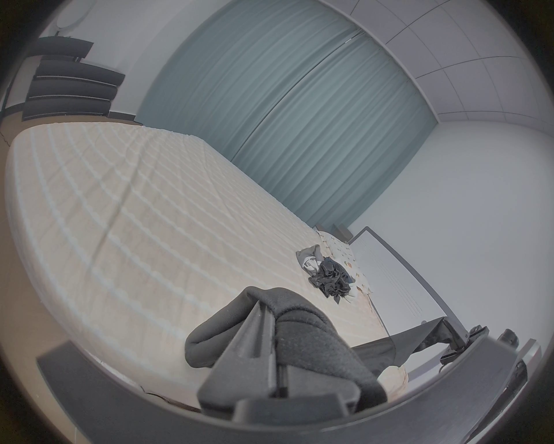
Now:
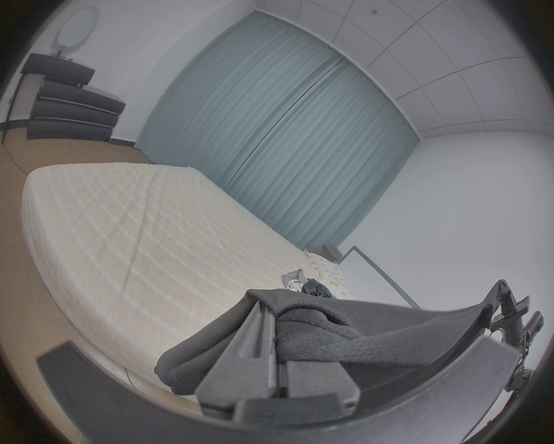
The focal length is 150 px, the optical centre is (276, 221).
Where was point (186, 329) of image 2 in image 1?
[180, 319]
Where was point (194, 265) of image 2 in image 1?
[194, 233]
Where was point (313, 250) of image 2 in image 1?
[323, 229]
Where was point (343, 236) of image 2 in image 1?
[354, 215]
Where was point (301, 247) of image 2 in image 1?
[310, 224]
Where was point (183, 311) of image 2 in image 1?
[176, 294]
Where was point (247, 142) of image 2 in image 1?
[256, 110]
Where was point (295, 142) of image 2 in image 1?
[308, 112]
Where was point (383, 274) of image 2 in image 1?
[399, 257]
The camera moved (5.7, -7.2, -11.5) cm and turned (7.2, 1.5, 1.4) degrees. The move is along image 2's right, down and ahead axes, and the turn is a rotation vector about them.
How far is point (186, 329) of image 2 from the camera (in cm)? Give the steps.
Match in image 1: (180, 319)
Lens distortion: too large to triangulate
Depth: about 29.6 cm
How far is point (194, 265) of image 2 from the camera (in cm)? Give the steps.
Match in image 1: (194, 233)
Lens distortion: too large to triangulate
Depth: about 49.8 cm
